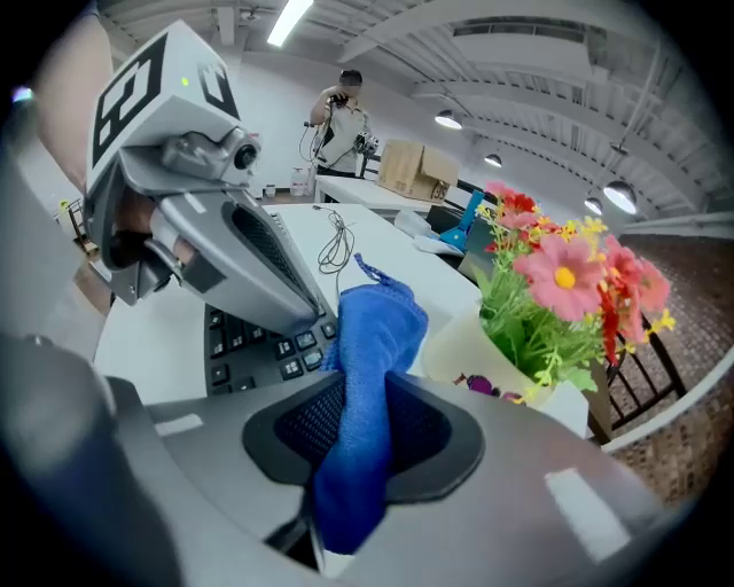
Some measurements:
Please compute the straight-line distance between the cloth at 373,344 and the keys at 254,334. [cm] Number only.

10.6

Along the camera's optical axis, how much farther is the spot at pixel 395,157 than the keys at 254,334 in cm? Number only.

72.4

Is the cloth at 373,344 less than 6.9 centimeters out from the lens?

no

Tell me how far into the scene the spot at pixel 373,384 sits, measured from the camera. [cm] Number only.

9.3

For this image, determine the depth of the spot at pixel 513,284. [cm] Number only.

10.7

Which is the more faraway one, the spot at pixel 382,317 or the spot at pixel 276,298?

spot at pixel 382,317

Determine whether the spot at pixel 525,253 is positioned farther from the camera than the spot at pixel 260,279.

yes

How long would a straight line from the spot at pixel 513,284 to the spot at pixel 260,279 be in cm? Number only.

16.2

